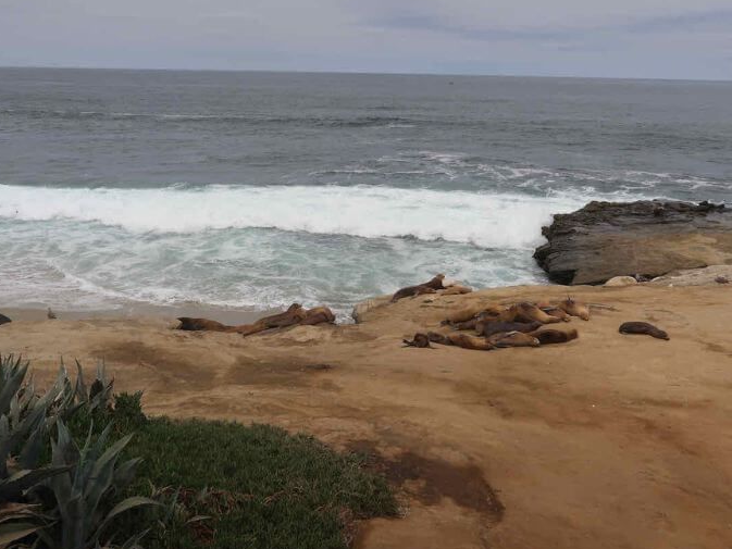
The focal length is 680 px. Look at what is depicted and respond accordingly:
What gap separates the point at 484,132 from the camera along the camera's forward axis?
144ft

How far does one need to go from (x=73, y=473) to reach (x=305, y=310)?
7927 millimetres

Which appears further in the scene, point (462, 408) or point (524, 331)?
point (524, 331)

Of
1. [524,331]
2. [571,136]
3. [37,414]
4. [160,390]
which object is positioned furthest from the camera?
[571,136]

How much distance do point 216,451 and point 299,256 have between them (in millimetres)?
11591

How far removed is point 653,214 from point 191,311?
1378 centimetres

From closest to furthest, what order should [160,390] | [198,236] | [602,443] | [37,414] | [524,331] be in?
[37,414] < [602,443] < [160,390] < [524,331] < [198,236]

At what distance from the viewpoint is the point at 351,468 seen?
4906mm

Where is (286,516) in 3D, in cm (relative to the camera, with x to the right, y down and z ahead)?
(-48, 148, 411)

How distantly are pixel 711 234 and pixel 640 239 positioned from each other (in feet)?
6.21

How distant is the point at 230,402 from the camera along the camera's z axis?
678cm

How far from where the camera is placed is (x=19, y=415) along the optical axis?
393 cm

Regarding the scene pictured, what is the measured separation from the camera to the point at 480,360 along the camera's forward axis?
865cm

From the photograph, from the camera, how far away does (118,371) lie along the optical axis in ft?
25.4

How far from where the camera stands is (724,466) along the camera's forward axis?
5.67m

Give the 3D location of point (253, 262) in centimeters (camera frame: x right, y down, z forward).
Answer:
(-258, -28, 1560)

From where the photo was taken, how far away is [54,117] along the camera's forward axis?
1823 inches

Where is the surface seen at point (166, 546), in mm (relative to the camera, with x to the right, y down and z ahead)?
(-1056, 1443, 3560)

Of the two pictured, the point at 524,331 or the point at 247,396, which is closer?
the point at 247,396

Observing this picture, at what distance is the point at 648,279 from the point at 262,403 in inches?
415

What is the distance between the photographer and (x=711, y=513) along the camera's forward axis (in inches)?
194

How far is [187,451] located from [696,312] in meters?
8.93

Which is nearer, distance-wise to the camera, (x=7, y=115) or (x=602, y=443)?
(x=602, y=443)
